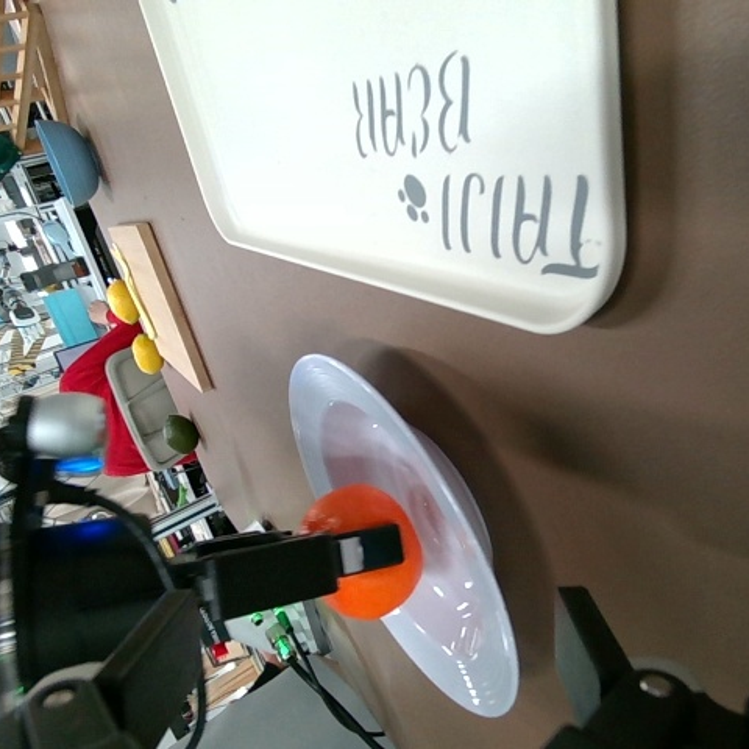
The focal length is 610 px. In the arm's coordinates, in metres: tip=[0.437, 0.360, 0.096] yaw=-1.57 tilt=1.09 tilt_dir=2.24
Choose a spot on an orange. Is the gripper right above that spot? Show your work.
Orange: pixel (379, 590)
Going straight down, the gripper lands at: (617, 449)
Offset right in the image ≈ -0.080 m
Offset up in the image ≈ -0.149 m
Image right, in the arm's axes = (cos(yaw), sin(yaw)) = (cos(-1.57), sin(-1.57)) = (0.001, -1.000)
Image up, in the arm's axes = (-sin(yaw), cos(yaw)) = (1.000, 0.001)
Move = offset right × image right + offset up × image up = -0.080 × (0.001, -1.000) + (-0.149) × (1.000, 0.001) = (-0.149, 0.080) m
New position = tip + move = (0.437, 0.360) + (-0.149, 0.080) = (0.288, 0.440) m
Length of the move = √((-0.149)² + 0.080²) = 0.169 m
Lined up (within 0.02 m)? 0.169 ≥ 0.02, so no
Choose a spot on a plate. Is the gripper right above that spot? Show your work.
Plate: pixel (454, 599)
Going straight down, the gripper lands at: (617, 449)
Offset right in the image ≈ -0.063 m
Offset up in the image ≈ -0.173 m
Image right, in the arm's axes = (cos(yaw), sin(yaw)) = (cos(-1.57), sin(-1.57)) = (0.001, -1.000)
Image up, in the arm's axes = (-sin(yaw), cos(yaw)) = (1.000, 0.001)
Move = offset right × image right + offset up × image up = -0.063 × (0.001, -1.000) + (-0.173) × (1.000, 0.001) = (-0.173, 0.063) m
New position = tip + move = (0.437, 0.360) + (-0.173, 0.063) = (0.264, 0.423) m
Length of the move = √((-0.173)² + 0.063²) = 0.184 m
Lined up (within 0.02 m)? 0.184 ≥ 0.02, so no
